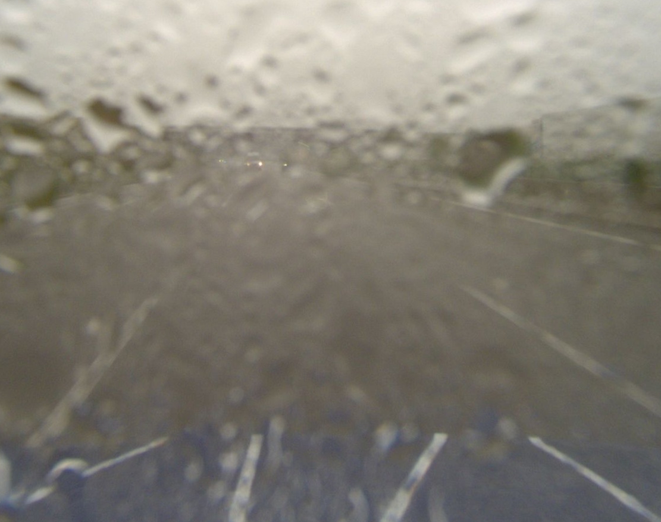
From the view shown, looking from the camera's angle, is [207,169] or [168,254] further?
[168,254]

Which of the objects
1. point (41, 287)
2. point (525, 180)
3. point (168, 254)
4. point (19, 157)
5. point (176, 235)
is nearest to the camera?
point (41, 287)

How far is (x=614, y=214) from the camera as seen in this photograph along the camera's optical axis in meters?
12.0

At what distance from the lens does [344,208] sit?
55.5 feet

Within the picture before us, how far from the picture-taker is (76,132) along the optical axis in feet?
175

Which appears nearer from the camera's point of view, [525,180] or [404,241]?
[404,241]

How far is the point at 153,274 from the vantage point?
7882mm

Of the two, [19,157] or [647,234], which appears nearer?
[647,234]

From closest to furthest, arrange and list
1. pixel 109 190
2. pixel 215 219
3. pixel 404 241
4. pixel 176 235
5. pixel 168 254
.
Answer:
pixel 168 254 → pixel 404 241 → pixel 176 235 → pixel 215 219 → pixel 109 190

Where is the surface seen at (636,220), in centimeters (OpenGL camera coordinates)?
(574, 87, -1133)

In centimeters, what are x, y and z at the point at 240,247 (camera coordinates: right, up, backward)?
(-175, 26, -1004)

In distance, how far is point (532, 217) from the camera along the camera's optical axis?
1411 centimetres

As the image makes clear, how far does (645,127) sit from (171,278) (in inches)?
1064

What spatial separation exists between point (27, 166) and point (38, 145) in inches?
296

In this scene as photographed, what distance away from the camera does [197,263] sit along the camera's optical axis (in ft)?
28.2

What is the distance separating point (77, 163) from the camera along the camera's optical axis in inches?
1571

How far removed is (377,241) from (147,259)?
14.1 feet

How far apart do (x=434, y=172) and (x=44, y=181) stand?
925 inches

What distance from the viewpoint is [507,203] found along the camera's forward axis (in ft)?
54.0

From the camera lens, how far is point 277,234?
11.3 m

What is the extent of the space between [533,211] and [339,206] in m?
5.81

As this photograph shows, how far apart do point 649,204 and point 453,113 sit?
373 inches

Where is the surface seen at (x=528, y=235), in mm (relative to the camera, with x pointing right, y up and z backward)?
(3694, 561, -11185)
